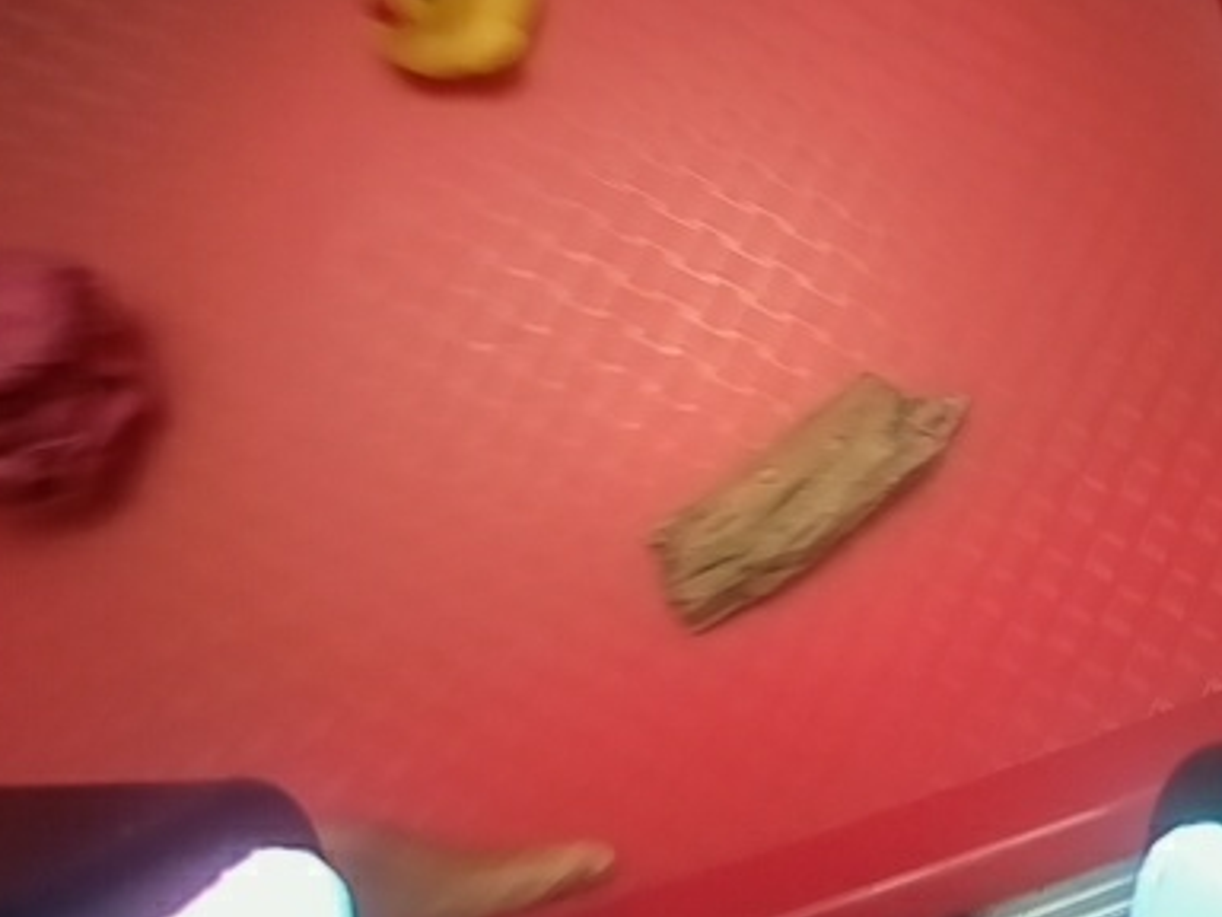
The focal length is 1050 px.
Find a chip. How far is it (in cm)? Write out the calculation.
Position in the image: (806, 504)
Edges: (666, 599), (939, 396)
Span in pixels = √((939 − 666)² + (599 − 396)²) = 340 px
Physical span ≈ 7.0 cm
Depth = focal length × physical span / span in pixels = 1050 × 7.0 / 340 = 21.6 cm
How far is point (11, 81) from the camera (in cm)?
22.2
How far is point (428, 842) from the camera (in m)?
0.206
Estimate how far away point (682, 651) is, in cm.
21.2
